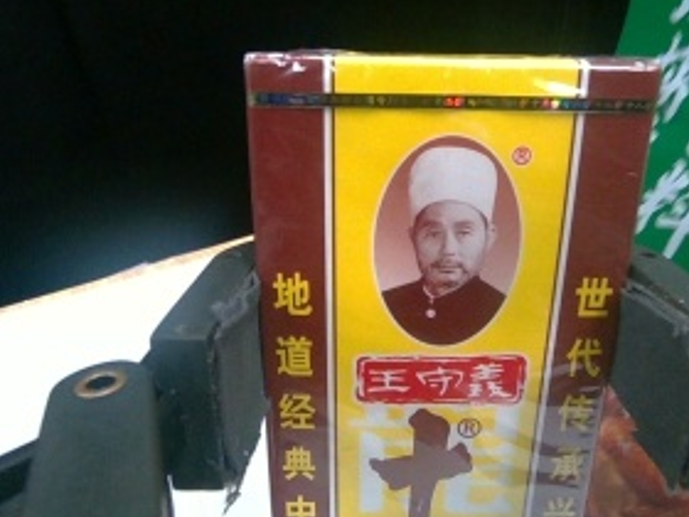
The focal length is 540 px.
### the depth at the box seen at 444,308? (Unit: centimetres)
about 8.3 cm

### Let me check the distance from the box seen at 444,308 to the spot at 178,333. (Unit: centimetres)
about 3.9 cm

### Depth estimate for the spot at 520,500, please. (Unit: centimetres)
about 9.2 cm

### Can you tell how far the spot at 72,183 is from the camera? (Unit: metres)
about 1.096 m

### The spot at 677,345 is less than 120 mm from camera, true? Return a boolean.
true

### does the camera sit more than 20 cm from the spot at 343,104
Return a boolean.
false

